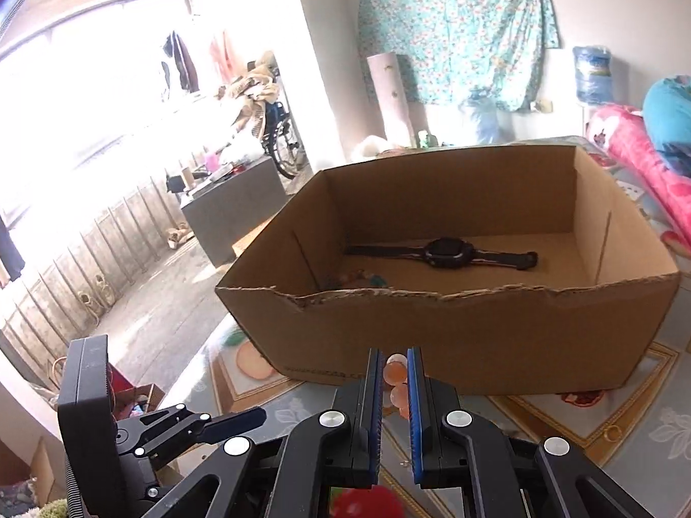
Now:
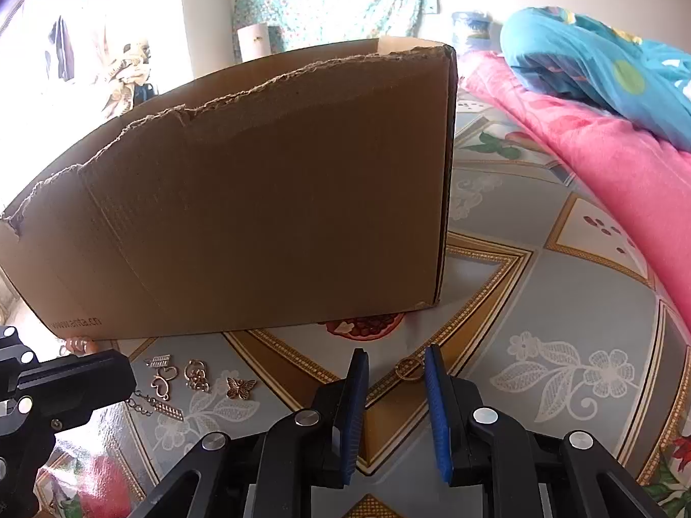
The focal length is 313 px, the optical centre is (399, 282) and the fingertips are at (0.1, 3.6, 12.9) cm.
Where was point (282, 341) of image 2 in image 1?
[534, 405]
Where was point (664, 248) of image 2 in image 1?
out of view
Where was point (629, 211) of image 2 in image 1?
out of view
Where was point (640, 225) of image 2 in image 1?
out of view
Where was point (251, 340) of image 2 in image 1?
[511, 403]
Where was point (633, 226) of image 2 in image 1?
out of view
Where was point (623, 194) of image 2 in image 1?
out of view
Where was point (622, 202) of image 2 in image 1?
out of view
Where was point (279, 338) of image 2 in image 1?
[531, 403]
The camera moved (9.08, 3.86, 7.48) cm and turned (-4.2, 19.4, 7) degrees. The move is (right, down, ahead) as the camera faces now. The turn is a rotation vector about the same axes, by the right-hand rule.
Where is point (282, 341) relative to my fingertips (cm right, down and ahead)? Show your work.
Match in image 1: (534, 405)
Lens distortion: too large to triangulate
Estimated depth ≈ 17.7 cm
Right of the camera ≈ -7.0 cm
Down from the camera ≈ 3.5 cm
From the fingertips = (right, down, depth) - fingertips = (-7.0, 3.5, 17.7) - (0.1, 3.6, 12.9) = (-7.1, -0.1, 4.8) cm
Is that point where the fingertips would close? no
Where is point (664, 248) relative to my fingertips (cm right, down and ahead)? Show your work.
Match in image 1: out of view, so can't triangulate
Estimated depth ≈ 17.7 cm
Right of the camera ≈ 20.6 cm
Down from the camera ≈ -2.7 cm
From the fingertips = (right, down, depth) - fingertips = (20.6, -2.7, 17.7) - (0.1, 3.6, 12.9) = (20.5, -6.3, 4.8) cm
Is that point where the fingertips would close? no
